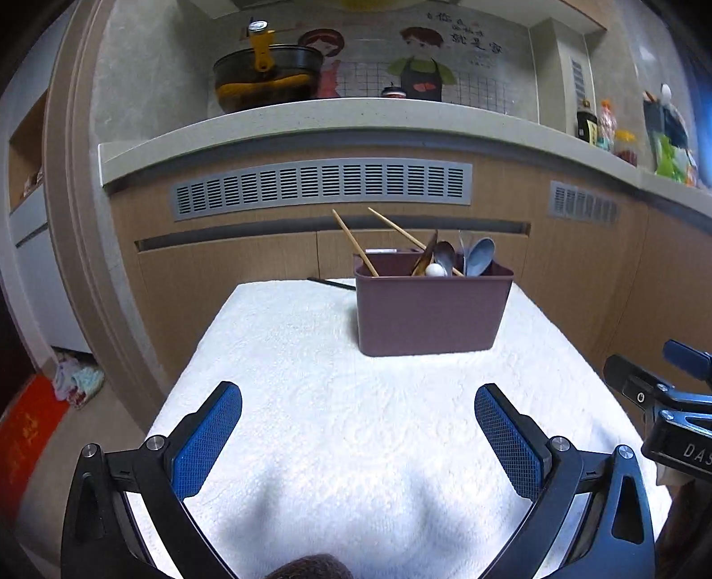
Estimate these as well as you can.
[request] What is the Euclidean distance between the spot at (222, 516) and the spot at (496, 507) (centimetres)? Format: JSON
[reply] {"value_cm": 21}
[request] I want to know how far the spot at (496, 507) is from the camera. Report lengths in centimetres. Format: JSON
[reply] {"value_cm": 14}
[request] Tell me: the spot at (242, 436) or the spot at (590, 340), which is nearer the camera? Format: JSON
[reply] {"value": "spot at (242, 436)"}
[request] Calculate the distance from the spot at (590, 340) to the spot at (533, 373). Report lengths in centimetres. Format: JSON
[reply] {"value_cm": 64}
[request] Compute the depth of the spot at (222, 516) in camera coordinates. Report lengths in centimetres. Format: JSON
[reply] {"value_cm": 14}
